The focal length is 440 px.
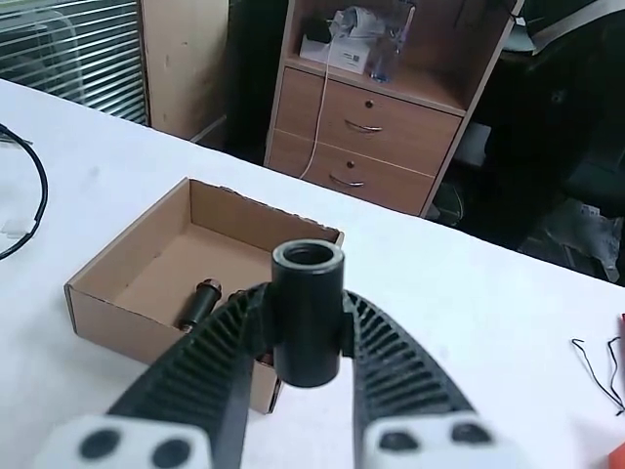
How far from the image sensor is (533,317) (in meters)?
0.461

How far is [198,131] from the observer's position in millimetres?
2028

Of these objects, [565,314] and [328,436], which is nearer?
[328,436]

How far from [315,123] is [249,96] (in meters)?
0.963

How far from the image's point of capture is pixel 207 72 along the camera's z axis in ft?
6.337

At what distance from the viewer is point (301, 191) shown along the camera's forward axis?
0.563 meters

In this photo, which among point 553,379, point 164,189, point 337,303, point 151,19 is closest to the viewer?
point 337,303

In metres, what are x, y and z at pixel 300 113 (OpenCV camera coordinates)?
(-0.075, -0.441, 1.604)

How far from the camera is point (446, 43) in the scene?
1.669 metres

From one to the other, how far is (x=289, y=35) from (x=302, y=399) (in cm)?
137.8

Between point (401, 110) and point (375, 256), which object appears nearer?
point (375, 256)

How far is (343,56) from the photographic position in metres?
1.556

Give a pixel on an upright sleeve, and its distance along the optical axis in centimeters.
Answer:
(308, 283), 12.8 centimeters

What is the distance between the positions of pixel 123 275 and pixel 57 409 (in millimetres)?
113

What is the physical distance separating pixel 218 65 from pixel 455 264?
5.993 ft

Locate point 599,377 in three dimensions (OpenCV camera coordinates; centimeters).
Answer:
(25.9, 13.3, 41.1)

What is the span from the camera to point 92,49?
1.224m

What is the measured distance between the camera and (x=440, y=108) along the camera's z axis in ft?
4.868
